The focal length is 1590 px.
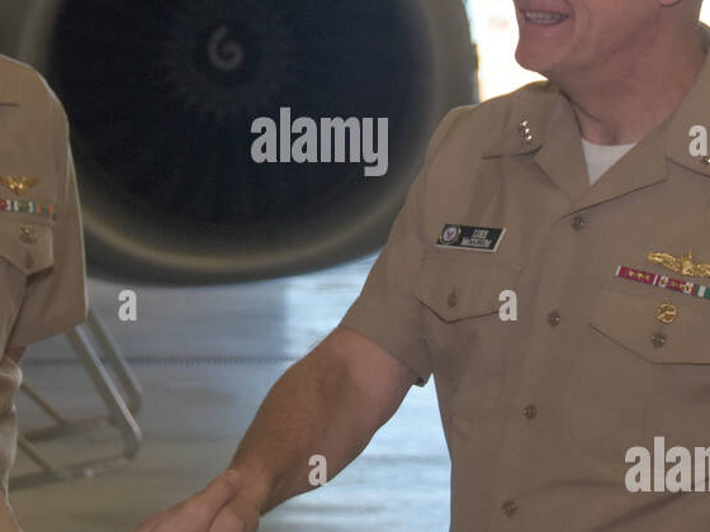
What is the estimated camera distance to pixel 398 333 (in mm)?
1763

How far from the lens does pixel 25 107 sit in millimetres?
2268

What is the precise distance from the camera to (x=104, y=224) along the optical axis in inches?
134

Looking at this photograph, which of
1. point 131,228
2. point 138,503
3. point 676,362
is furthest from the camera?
point 138,503

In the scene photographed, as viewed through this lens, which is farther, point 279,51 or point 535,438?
point 279,51

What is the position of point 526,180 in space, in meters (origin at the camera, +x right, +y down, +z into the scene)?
(0.19, -0.09, 1.72)

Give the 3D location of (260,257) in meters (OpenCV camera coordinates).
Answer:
(-0.20, -0.02, 3.42)

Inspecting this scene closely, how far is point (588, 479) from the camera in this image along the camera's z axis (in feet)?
5.09

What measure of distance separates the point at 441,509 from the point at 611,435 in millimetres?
2625

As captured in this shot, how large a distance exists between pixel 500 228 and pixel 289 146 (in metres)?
1.87

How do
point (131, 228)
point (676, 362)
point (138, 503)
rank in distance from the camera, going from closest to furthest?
point (676, 362)
point (131, 228)
point (138, 503)

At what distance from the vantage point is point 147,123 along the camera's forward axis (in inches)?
137

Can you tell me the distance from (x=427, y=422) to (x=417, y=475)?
0.74m

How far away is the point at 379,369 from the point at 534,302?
0.72 ft

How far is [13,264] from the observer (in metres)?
2.16

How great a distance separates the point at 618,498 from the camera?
1544 millimetres

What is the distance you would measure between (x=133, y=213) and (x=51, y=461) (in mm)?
1336

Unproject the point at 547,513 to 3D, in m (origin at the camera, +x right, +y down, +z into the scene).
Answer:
(0.19, 0.24, 1.57)

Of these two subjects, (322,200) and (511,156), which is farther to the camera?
(322,200)

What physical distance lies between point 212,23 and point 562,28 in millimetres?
1925

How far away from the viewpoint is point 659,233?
1.60 m

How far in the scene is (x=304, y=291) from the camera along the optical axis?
8470 millimetres
